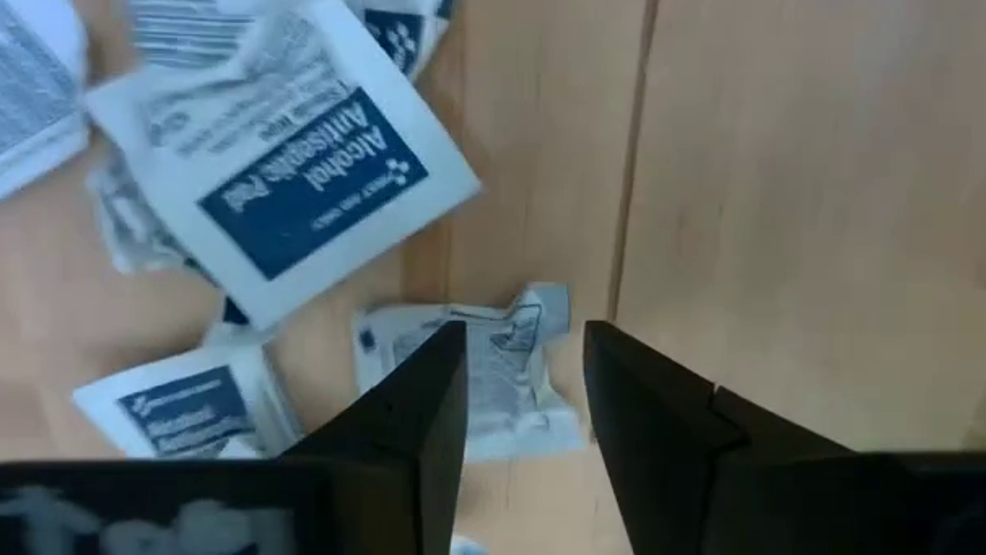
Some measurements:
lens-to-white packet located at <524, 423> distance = 124 mm
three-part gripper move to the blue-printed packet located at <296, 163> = left by 42 mm, up by 40 mm, back by 7 mm
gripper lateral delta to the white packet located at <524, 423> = left by 2 mm
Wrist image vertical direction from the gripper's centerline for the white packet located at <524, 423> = down
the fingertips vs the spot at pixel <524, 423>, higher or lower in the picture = higher
